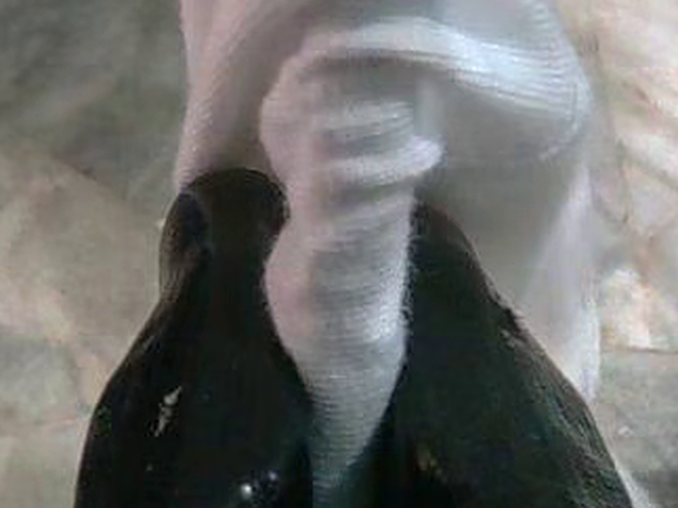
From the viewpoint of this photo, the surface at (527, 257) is 10.0cm away.
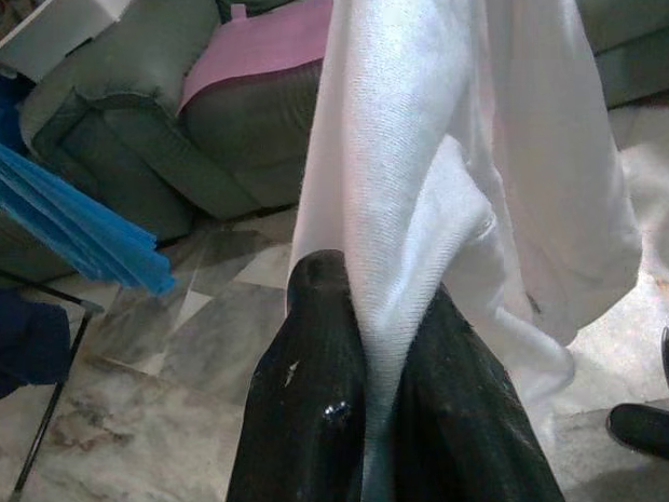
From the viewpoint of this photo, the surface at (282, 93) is 89.3cm away.
